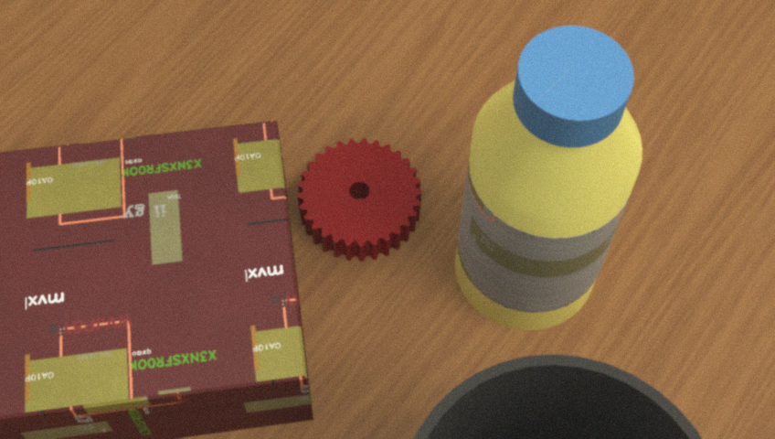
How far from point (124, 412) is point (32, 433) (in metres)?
0.03

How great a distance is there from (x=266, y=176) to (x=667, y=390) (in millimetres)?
149

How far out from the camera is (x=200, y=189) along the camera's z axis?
36.1 cm

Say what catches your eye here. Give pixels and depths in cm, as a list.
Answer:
- bottle [547,179]: 30.6 cm

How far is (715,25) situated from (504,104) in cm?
17.0

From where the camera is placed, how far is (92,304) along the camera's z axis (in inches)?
13.48

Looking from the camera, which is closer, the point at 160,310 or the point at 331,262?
the point at 160,310

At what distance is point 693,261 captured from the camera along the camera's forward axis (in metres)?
0.40

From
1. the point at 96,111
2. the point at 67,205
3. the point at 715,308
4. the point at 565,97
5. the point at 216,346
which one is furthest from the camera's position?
the point at 96,111

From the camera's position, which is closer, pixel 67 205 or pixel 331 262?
pixel 67 205

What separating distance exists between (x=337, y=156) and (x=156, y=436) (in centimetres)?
11.4

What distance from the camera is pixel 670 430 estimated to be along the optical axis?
0.29 metres

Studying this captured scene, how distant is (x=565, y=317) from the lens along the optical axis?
1.251 feet

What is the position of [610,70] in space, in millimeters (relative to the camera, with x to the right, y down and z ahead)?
(58, -38, 293)

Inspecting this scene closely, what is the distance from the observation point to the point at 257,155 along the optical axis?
367mm

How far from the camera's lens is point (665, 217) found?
0.40 m

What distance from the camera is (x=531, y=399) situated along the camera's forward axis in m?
0.32

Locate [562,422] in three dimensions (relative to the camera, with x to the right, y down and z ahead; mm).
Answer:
(52, 60, 336)
